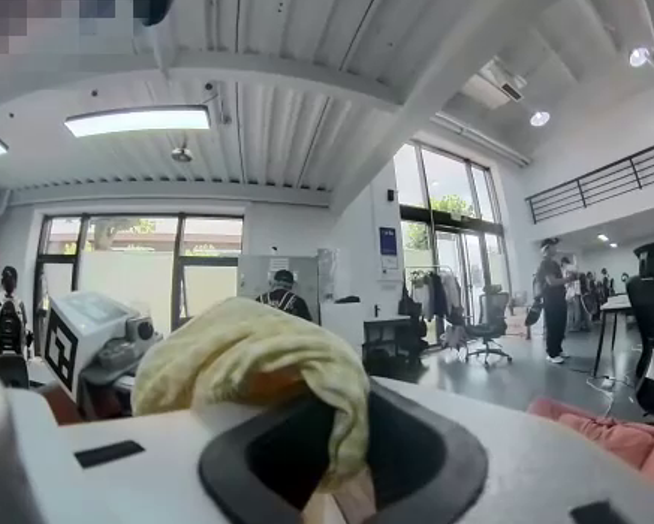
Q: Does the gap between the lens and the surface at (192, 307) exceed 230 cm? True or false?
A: true
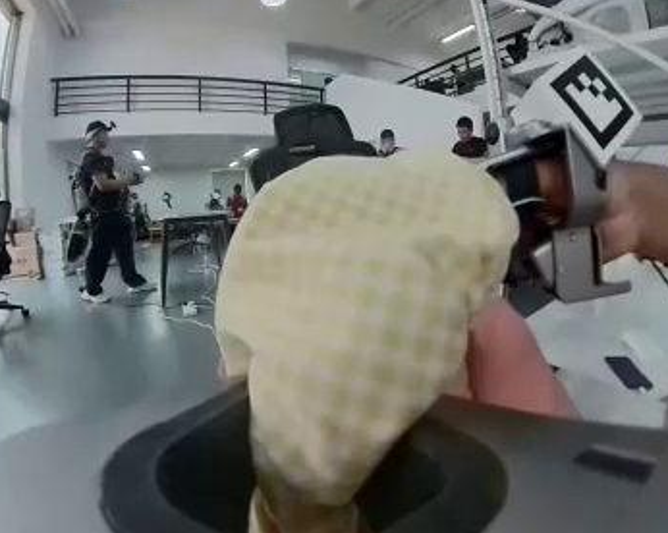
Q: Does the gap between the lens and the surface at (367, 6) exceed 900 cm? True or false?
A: false
